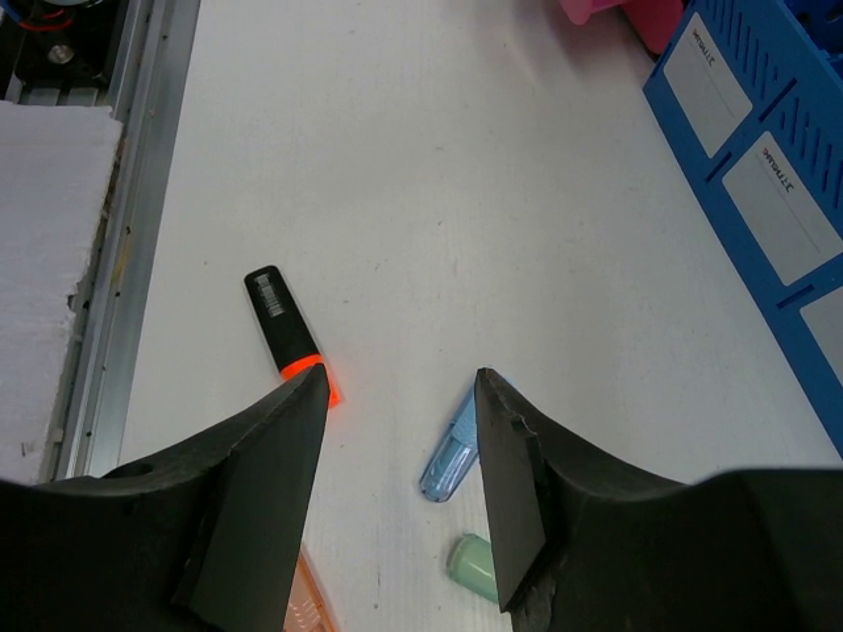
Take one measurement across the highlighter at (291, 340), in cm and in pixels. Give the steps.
Physical size ≈ 2.7 cm
Edge pixels: (270, 351), (309, 331)
Apparent size = √((309 - 270)² + (351 - 331)²) = 44 px
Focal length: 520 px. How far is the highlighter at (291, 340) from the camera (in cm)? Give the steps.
Distance from the camera = focal length × physical size / apparent size = 520 × 2.7 / 44 = 31.9 cm
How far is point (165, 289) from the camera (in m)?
0.348
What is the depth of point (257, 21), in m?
0.443
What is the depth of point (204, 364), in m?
0.331
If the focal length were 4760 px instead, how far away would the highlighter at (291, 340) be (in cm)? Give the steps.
Distance from the camera = focal length × physical size / apparent size = 4760 × 2.7 / 44 = 292.1 cm
